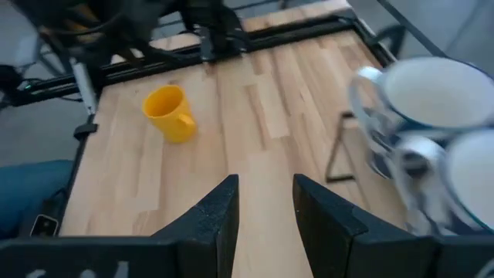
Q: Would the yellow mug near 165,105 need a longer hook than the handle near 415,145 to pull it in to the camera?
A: Yes
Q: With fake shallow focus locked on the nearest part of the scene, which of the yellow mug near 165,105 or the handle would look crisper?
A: The handle
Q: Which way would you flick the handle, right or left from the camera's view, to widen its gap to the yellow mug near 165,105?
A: Right
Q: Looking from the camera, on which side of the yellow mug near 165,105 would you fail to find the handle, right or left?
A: Left
